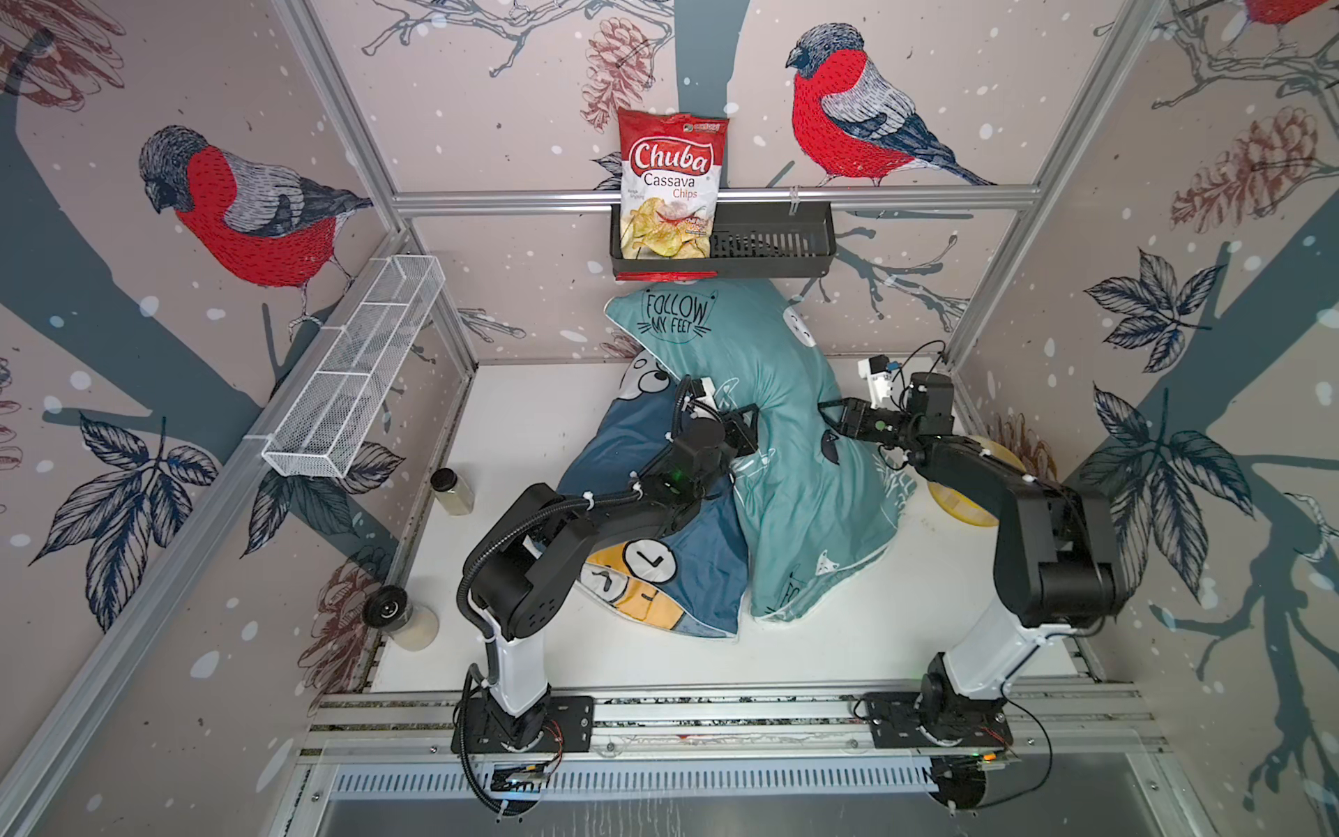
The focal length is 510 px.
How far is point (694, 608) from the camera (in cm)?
83.4
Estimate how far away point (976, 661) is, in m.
0.605
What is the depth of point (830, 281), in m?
1.131
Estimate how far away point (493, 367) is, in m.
1.249
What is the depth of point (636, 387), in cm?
98.5
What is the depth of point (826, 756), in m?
0.728
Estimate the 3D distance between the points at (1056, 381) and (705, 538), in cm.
70.0
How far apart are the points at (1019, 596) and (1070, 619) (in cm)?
7.5
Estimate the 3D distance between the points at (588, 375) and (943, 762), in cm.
99.3
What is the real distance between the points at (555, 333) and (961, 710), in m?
1.048
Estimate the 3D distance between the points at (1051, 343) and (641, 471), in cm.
78.9
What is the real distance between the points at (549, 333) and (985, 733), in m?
1.116
